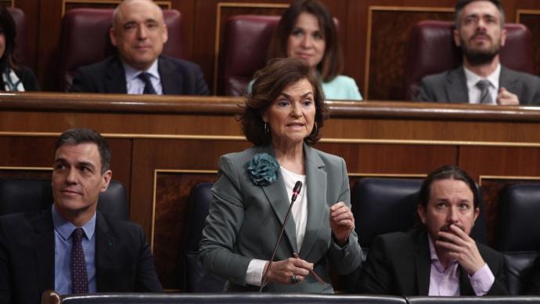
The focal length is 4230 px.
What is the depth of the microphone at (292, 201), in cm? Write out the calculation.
Edges: (299, 180), (261, 292)
Actual size across the line of sight ≈ 30.1 cm
Size in the image = √((299 - 261)² + (292 - 180)²) = 118 px
Distance = focal length × actual size / size in the image = 4230 × 30.1 / 118 = 1079.0 cm
